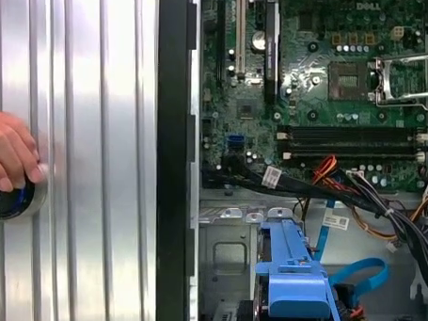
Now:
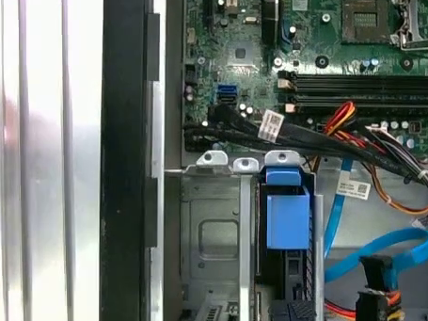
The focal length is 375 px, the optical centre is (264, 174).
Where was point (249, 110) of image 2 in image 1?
[254, 156]
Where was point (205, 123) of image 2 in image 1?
[219, 167]
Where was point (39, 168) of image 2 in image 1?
[83, 199]
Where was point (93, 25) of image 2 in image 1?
[126, 83]
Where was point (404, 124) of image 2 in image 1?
[378, 167]
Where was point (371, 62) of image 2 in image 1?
[352, 116]
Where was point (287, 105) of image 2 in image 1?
[284, 153]
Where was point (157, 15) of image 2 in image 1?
[193, 116]
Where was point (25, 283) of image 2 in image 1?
[71, 293]
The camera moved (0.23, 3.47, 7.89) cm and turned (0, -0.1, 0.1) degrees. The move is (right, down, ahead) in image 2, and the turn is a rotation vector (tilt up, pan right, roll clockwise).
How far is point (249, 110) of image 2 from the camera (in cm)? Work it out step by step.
In image 1: (254, 156)
Lens distortion: small
With the camera's turn undone = (254, 156) rotated by (0, 0.1, -0.1) degrees = (255, 156)
Shift in y = 156 − 110 = 46 px
Pixels from centre = 156 − 174 = -18 px
Depth = (focal length × move down − pixels from centre × move ahead) / shift = (375 × 3.47 − (-18) × 7.89) / 46 = (1301.25 − (-142.02)) / 46 = 1443.27 / 46 = 31.4 cm
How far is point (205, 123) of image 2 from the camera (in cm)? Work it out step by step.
In image 1: (219, 167)
Lens distortion: small
With the camera's turn undone = (219, 167) rotated by (0, 0.1, -0.1) degrees = (220, 167)
Shift in y = 167 − 123 = 44 px
Pixels from centre = 167 − 174 = -7 px
Depth = (focal length × move down − pixels from centre × move ahead) / shift = (375 × 3.47 − (-7) × 7.89) / 44 = (1301.25 − (-55.23)) / 44 = 1356.48 / 44 = 30.8 cm
